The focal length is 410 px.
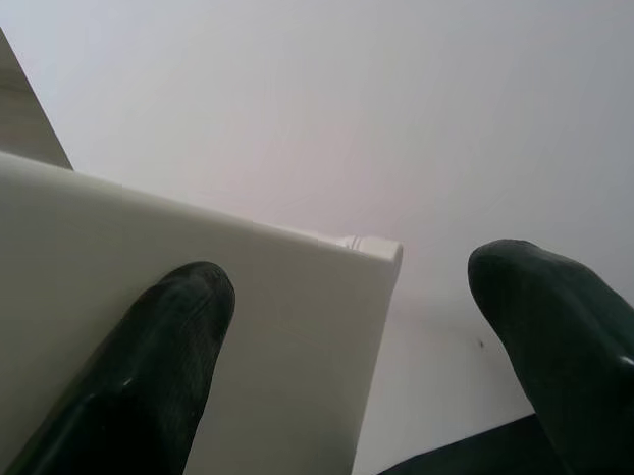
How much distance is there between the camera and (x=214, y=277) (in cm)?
8.3

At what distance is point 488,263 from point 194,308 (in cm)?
6.5

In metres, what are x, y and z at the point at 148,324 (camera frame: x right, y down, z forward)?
(-0.027, 0.014, 0.065)

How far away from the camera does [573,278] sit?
70 millimetres

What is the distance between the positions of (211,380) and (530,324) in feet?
0.21

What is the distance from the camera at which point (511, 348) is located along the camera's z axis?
0.283 ft

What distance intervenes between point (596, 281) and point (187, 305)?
0.232ft

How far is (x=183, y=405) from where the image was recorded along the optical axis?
7.7 centimetres

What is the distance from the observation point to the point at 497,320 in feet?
0.30

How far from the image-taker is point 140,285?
0.08 metres

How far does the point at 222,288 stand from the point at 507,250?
6.2 centimetres

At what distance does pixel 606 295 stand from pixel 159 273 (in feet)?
0.28

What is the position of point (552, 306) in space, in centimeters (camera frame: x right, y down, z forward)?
(4.0, 1.2, 6.9)

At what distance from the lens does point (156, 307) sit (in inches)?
2.66

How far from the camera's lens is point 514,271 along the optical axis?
0.08 meters

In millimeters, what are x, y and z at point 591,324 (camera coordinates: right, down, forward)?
(41, 13, 62)

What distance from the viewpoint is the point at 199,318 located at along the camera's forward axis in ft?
0.26
